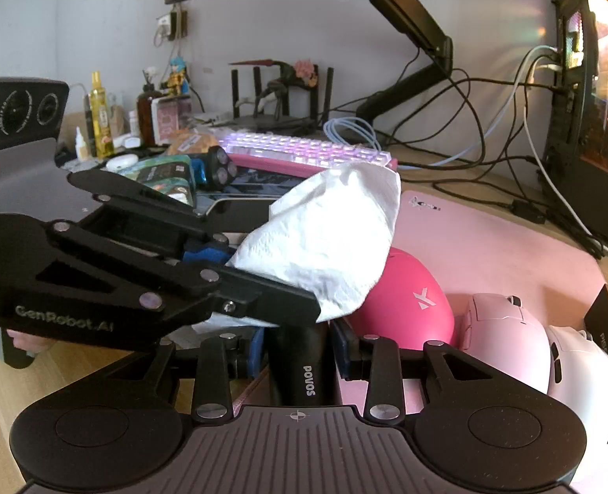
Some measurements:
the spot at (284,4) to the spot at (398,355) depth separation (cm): 46.7
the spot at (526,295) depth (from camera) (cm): 19.2
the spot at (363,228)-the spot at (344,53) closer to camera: spot at (363,228)
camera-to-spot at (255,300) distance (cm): 10.0
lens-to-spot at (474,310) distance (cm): 14.8
